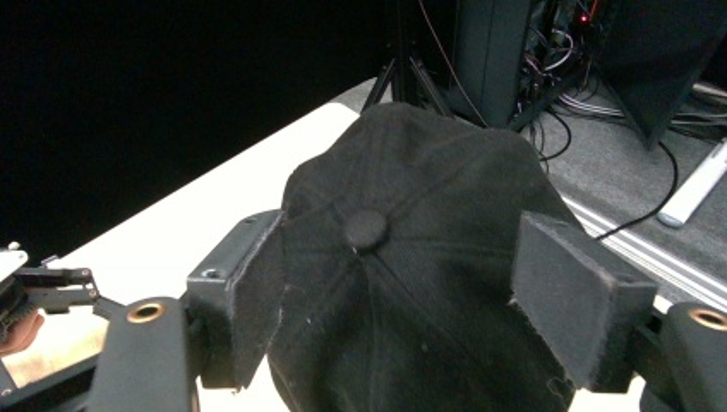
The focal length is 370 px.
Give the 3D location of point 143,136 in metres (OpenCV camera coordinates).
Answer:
(-0.648, -0.204, 1.094)

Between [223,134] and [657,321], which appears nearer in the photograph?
[657,321]

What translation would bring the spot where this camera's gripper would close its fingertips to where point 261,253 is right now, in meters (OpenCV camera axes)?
(-0.031, 0.004, -0.030)

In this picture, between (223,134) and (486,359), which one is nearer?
(486,359)

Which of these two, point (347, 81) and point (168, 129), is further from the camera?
point (347, 81)

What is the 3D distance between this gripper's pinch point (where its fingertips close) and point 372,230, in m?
0.04

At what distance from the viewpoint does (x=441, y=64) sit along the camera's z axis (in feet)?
4.67

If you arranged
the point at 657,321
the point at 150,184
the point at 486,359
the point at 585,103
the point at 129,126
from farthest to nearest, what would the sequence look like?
the point at 585,103 > the point at 150,184 > the point at 129,126 > the point at 486,359 > the point at 657,321

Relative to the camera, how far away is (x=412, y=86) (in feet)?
4.95

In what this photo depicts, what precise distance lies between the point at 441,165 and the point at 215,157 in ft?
4.10

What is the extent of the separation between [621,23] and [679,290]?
954 millimetres

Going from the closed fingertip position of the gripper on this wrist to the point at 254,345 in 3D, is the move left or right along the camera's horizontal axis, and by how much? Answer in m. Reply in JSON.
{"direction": "left", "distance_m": 0.032}

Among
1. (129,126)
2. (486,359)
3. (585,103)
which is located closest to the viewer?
(486,359)

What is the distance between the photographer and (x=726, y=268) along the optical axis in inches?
40.23

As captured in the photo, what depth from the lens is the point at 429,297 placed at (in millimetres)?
150

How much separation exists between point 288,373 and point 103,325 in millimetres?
379

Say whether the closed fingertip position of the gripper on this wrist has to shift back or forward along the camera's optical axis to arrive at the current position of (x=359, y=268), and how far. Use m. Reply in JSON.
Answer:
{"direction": "forward", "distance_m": 0.047}

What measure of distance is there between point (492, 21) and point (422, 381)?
129.2cm

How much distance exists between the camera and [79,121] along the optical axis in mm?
970

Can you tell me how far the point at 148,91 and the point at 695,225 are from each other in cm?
165.3

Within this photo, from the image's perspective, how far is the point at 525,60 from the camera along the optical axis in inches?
51.77

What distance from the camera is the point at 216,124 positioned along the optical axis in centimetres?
123.1

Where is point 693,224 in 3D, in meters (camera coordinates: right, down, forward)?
(1.001, 0.056, 1.120)

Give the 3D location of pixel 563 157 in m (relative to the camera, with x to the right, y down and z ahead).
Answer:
(0.744, -0.180, 1.378)

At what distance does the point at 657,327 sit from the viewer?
6.8 centimetres

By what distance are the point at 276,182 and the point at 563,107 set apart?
1427mm

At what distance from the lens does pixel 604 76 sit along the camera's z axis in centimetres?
144.1
